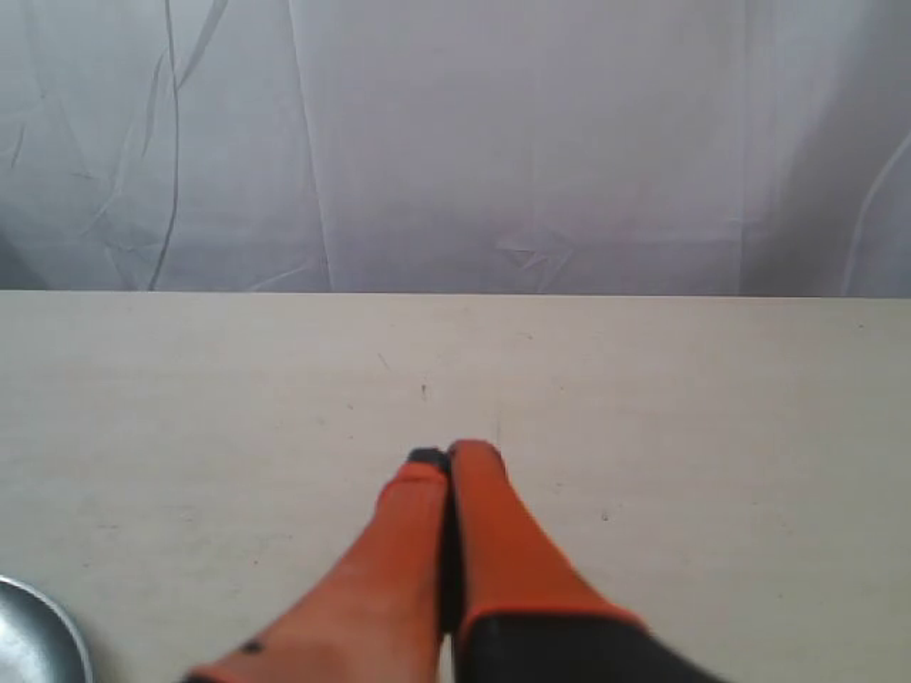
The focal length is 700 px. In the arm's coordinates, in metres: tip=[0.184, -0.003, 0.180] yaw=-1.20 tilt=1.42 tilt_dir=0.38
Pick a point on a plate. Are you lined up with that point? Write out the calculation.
Plate: at (36, 642)
Going straight down, the gripper lands: below the image
Error right in the image ≈ -0.209 m
Error up in the image ≈ 0.136 m
Image right, in the arm's axes = (cos(yaw), sin(yaw)) = (cos(-1.20), sin(-1.20)) = (0.362, -0.932)
Image up, in the arm's axes = (-sin(yaw), cos(yaw)) = (0.932, 0.362)
Move = error right × image right + error up × image up = -0.209 × (0.362, -0.932) + 0.136 × (0.932, 0.362) = (0.051, 0.244) m
Target = tip + move = (0.184, -0.003) + (0.051, 0.244) = (0.235, 0.241) m
Length of the move = √(0.051² + 0.244²) = 0.249 m
Lined up (within 0.02 m)? 0.249 ≥ 0.02, so no
